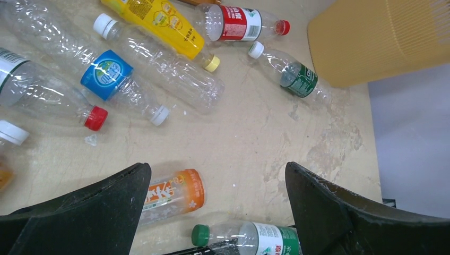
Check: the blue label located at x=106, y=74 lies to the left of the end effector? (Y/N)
Y
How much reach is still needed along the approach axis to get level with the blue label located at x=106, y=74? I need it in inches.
6.7
